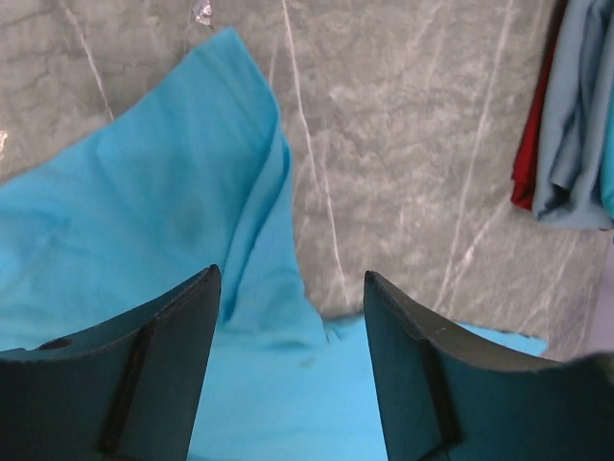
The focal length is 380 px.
For the cloth at [177, 189], what's the left/right correction for the gripper, in inches?
Answer: left: 2.3
How far does the hand need to go straight ahead to be even with the cloth at [177, 189], in inches? Number only.
Answer: 2.1
